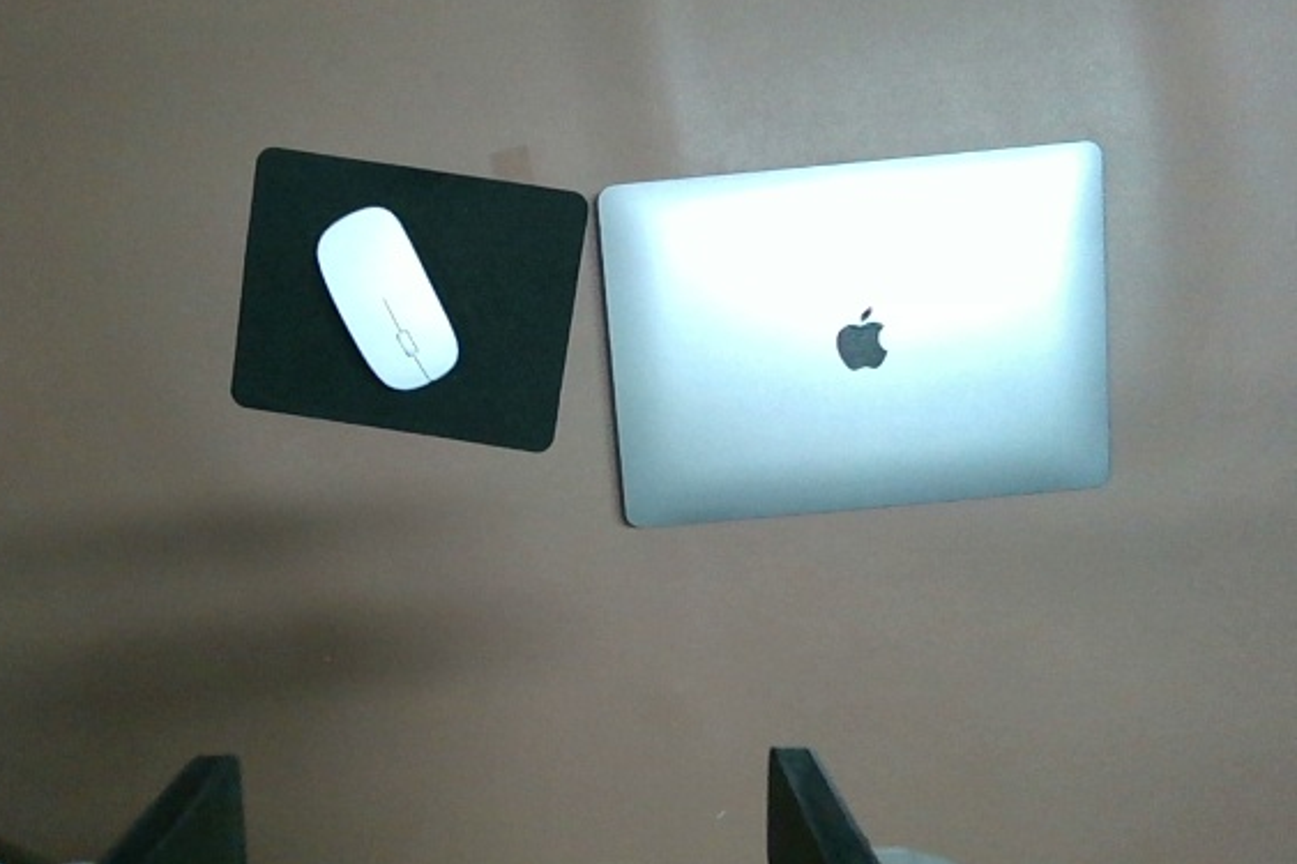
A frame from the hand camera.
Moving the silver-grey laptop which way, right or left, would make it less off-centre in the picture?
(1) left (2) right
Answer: (1) left
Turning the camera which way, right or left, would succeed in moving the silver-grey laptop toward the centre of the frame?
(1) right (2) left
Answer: (1) right
